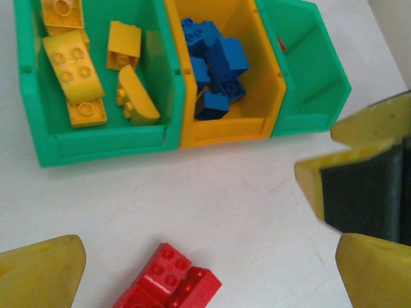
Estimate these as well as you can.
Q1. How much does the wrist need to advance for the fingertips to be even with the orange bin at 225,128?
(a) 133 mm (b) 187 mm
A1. (b)

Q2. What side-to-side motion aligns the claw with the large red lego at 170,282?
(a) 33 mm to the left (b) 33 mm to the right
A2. (a)

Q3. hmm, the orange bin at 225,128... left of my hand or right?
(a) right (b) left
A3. (a)

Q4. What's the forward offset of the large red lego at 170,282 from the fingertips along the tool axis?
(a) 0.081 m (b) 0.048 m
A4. (a)

